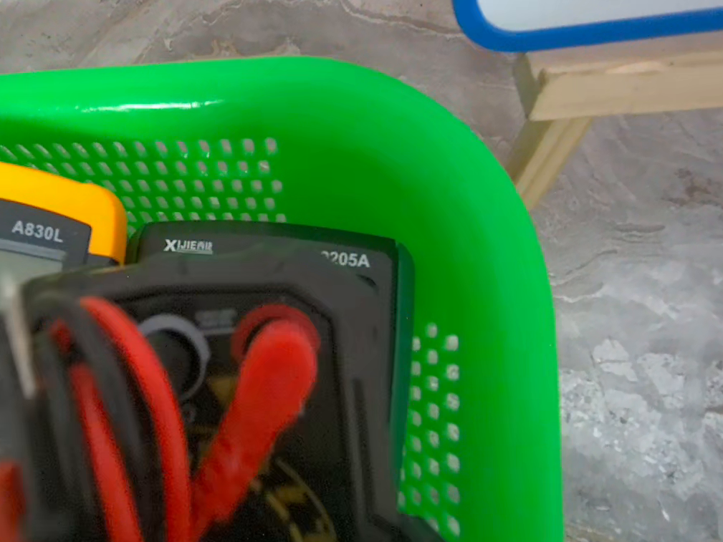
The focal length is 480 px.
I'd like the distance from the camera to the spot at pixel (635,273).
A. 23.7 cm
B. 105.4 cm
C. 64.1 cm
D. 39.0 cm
A. 23.7 cm
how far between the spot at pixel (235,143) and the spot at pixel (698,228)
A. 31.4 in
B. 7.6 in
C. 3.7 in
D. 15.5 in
B. 7.6 in
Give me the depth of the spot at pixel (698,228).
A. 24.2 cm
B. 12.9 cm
A. 24.2 cm
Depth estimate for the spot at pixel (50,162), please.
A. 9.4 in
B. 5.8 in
B. 5.8 in
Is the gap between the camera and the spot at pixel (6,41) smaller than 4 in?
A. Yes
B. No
B. No
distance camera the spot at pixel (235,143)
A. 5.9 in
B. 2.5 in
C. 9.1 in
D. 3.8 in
A. 5.9 in
